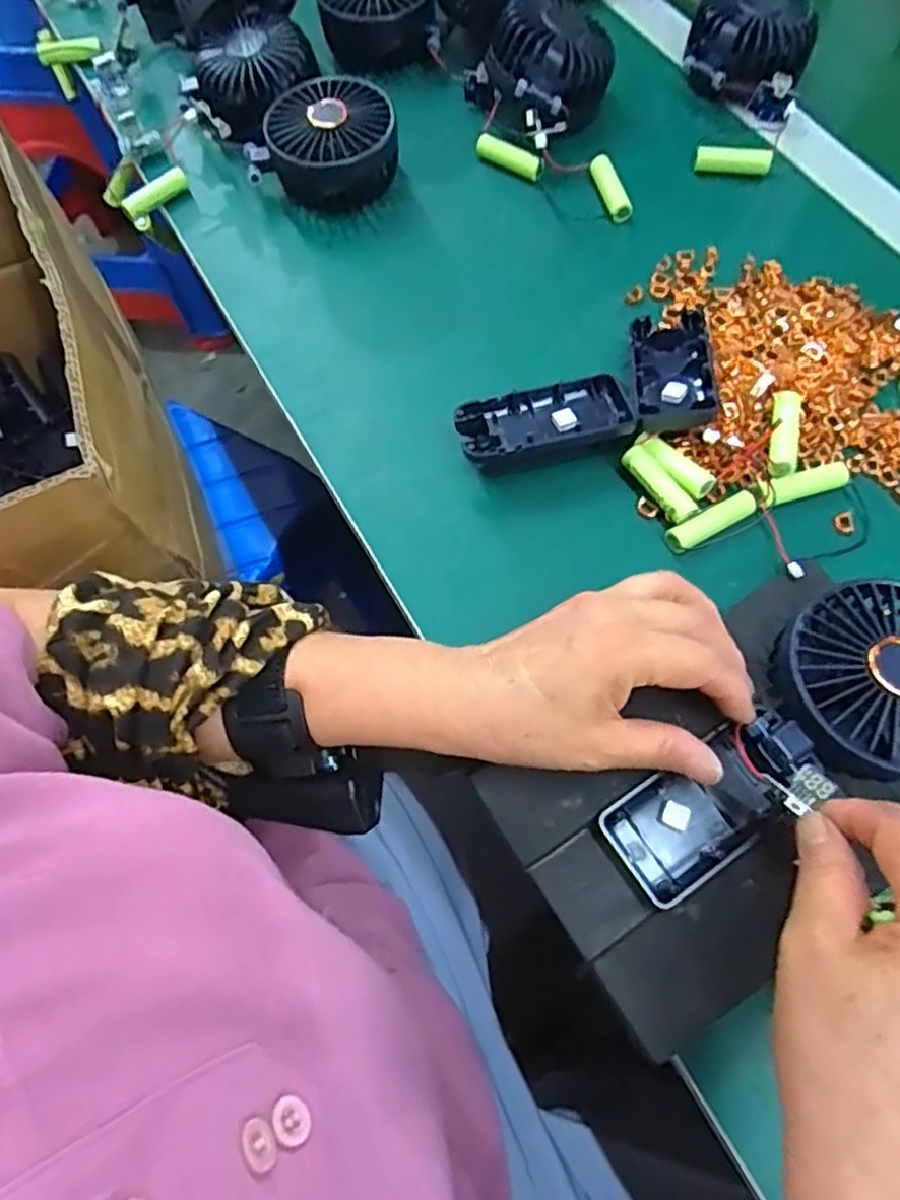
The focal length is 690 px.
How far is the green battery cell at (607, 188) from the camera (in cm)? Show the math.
Opposite edges: (594, 157), (626, 221)
True span ≈ 4.9 cm
Apparent span = √((626 − 594)² + (221 − 157)²) = 72 px
Distance = focal length × true span / apparent span = 690 × 4.9 / 72 = 47.0 cm
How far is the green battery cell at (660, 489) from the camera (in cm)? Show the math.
Opposite edges: (625, 451), (688, 518)
True span ≈ 5.1 cm
Apparent span = √((688 − 625)² + (518 − 451)²) = 92 px
Distance = focal length × true span / apparent span = 690 × 5.1 / 92 = 38.2 cm
